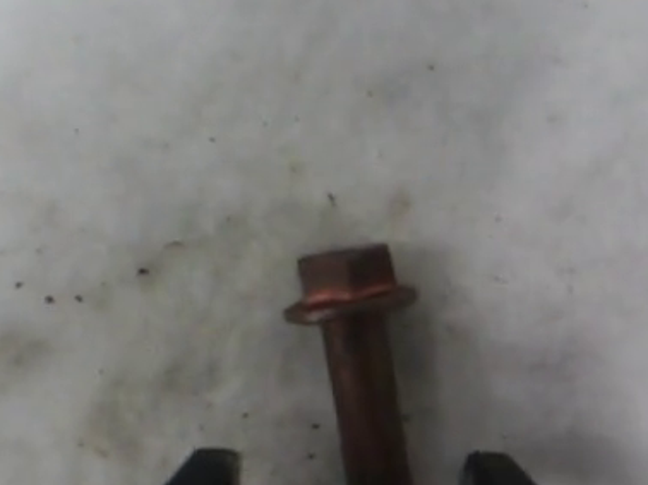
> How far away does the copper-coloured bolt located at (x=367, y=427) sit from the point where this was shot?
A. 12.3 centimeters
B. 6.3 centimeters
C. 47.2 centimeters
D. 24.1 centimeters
A
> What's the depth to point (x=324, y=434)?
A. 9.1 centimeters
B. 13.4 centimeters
B
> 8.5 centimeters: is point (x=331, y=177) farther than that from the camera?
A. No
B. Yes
B
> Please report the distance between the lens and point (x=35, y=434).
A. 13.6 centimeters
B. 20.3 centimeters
A
